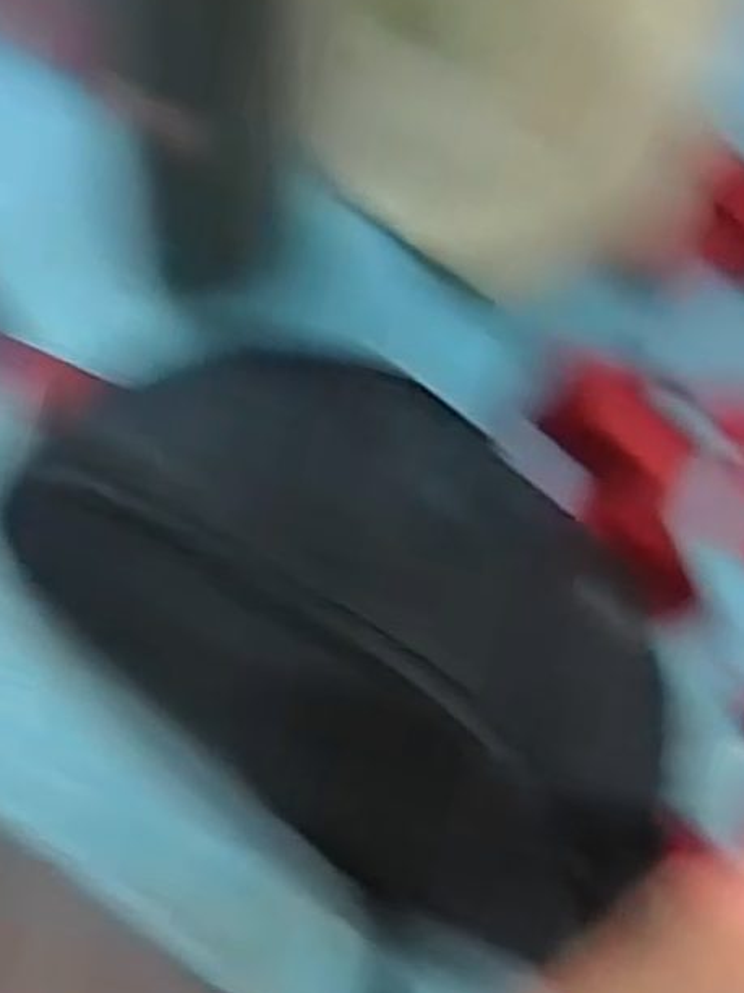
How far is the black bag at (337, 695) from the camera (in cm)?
39.8
